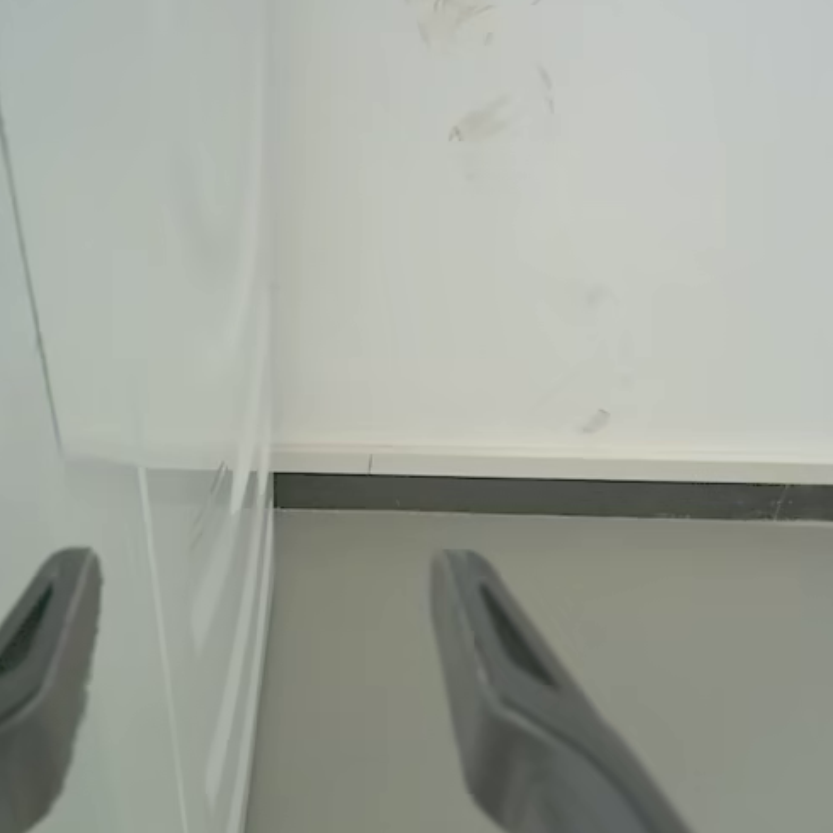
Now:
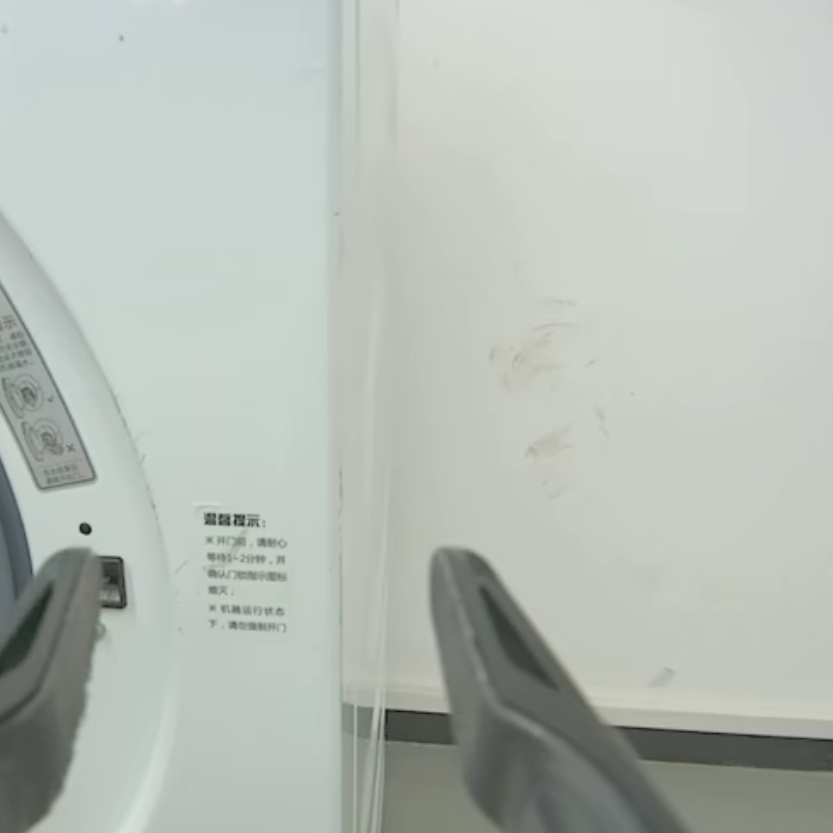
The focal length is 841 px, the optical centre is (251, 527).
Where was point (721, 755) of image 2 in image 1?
[655, 508]
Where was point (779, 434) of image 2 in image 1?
[764, 98]
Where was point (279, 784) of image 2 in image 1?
out of view
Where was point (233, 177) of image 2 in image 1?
out of view
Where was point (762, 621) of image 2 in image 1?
[717, 348]
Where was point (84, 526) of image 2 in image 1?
out of view
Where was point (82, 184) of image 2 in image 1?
out of view
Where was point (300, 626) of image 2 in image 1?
out of view
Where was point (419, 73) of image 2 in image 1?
out of view
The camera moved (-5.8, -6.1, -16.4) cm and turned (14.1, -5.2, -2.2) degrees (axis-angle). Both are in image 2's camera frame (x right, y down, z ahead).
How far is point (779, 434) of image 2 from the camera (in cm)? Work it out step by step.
Match in image 1: (764, 98)
Lens distortion: too large to triangulate
Depth by eye ≈ 80.2 cm
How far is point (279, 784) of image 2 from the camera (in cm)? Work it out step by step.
Match in image 1: out of view, so can't triangulate
Depth by eye ≈ 33.4 cm
